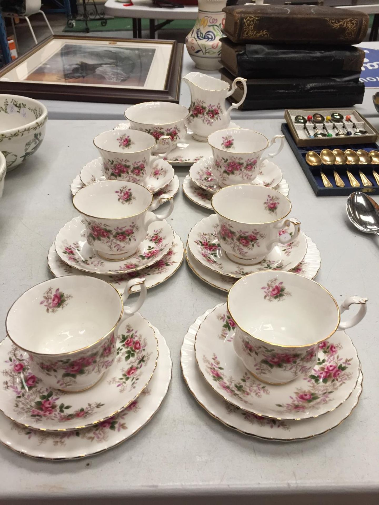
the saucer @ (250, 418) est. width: 12.8 centimetres
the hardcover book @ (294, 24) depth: 86.9 centimetres
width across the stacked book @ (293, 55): 22.6 centimetres
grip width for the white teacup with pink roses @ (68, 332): 9.9 centimetres
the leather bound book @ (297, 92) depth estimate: 91.3 centimetres
